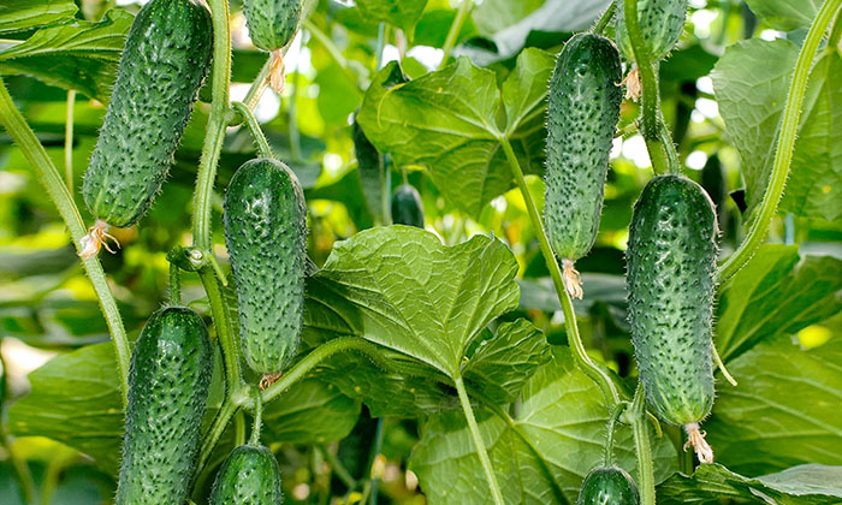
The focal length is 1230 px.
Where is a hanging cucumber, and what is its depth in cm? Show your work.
Pixel: (675, 301)
Edges: (668, 176), (704, 462)
Size in the image = √((704 - 668)² + (462 - 176)²) = 288 px
Actual size ≈ 11.3 cm
Depth = focal length · actual size / size in the image = 1230 · 11.3 / 288 = 48.3 cm
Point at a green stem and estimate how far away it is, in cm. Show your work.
Pixel: (559, 283)
Edges: (502, 136), (612, 403)
Size in the image = √((612 - 502)² + (403 - 136)²) = 289 px
Actual size ≈ 12.8 cm
Depth = focal length · actual size / size in the image = 1230 · 12.8 / 289 = 54.5 cm
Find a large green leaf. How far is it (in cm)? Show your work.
Pixel: (462, 124)
Edges: (363, 129), (544, 119)
Size in the image = √((544 - 363)² + (129 - 119)²) = 181 px
Actual size ≈ 10.0 cm
Depth = focal length · actual size / size in the image = 1230 · 10.0 / 181 = 68.0 cm
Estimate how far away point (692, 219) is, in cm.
48.7
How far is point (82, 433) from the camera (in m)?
0.681
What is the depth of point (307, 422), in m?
0.692
